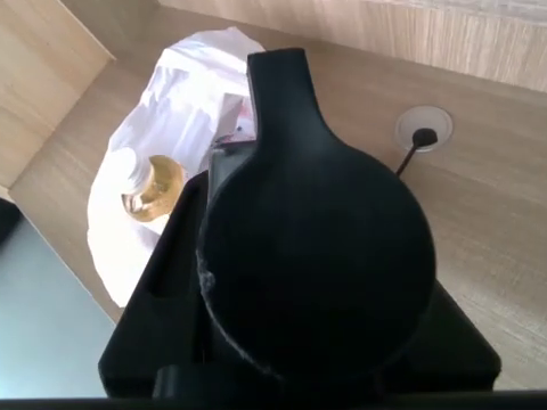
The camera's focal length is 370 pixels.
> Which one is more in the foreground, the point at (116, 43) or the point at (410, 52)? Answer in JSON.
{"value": "point at (410, 52)"}
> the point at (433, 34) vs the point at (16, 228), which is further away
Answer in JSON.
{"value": "point at (16, 228)"}
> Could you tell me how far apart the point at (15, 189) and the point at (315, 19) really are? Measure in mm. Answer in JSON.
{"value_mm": 580}
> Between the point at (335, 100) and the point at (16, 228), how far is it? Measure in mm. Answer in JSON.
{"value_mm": 1749}
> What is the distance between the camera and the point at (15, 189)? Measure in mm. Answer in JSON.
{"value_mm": 630}
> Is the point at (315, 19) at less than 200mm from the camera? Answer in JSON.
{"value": false}
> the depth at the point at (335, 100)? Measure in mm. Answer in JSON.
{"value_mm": 486}
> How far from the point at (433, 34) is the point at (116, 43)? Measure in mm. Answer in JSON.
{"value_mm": 543}
